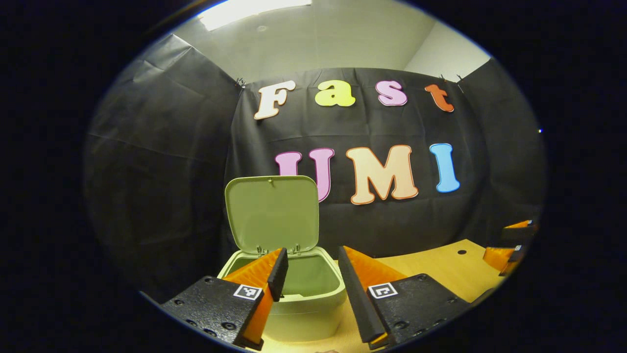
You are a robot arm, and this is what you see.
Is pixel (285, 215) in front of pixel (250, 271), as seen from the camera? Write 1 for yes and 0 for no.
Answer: 0
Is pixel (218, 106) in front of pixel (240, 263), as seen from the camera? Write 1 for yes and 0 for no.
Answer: 0
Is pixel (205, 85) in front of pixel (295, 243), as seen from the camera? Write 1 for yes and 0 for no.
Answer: 0
